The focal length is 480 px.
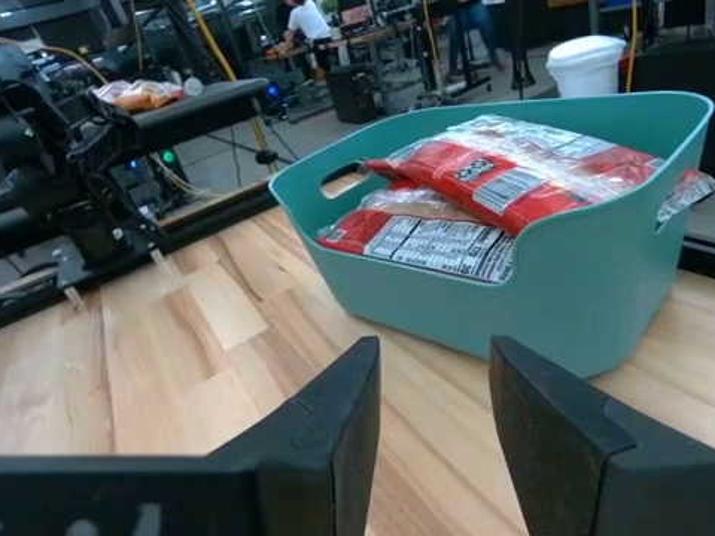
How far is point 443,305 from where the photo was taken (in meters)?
0.291

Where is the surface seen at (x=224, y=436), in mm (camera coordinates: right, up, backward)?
(-86, -111, -321)

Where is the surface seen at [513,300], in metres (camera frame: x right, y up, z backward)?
(0.081, -0.017, -0.245)

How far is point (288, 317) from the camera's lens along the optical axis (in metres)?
0.431

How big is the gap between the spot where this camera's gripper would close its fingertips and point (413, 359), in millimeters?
229

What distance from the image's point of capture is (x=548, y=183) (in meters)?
0.270

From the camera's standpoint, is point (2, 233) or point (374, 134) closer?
point (374, 134)

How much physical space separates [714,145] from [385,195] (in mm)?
2282

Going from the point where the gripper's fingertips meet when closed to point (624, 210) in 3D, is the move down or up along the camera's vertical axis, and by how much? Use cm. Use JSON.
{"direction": "up", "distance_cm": 4.5}

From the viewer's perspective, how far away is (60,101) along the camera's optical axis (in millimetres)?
614

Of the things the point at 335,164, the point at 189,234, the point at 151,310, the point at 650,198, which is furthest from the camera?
the point at 189,234

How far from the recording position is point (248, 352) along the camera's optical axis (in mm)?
402

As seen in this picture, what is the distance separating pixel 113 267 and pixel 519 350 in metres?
0.642

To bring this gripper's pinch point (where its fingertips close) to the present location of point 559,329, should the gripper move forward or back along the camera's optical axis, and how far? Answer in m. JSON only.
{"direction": "forward", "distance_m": 0.134}

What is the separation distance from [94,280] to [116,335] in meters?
0.168

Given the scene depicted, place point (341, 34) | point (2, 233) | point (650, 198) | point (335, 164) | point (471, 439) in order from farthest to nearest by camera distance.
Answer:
point (341, 34)
point (2, 233)
point (335, 164)
point (471, 439)
point (650, 198)

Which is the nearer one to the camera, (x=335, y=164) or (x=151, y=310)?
(x=335, y=164)

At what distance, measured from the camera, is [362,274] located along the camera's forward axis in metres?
0.333

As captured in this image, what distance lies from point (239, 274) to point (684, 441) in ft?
1.693

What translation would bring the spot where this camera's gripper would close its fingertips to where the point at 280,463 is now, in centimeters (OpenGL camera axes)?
(-2.5, 0.3, 6.8)

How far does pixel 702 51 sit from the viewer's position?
1.853m

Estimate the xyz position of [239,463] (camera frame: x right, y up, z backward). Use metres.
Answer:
(-0.008, -0.014, -0.035)

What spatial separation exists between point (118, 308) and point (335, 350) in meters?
0.316

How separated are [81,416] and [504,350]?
0.399 m

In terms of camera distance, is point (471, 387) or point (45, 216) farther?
point (45, 216)

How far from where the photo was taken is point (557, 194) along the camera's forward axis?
261 mm

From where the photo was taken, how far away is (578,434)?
6.3 centimetres
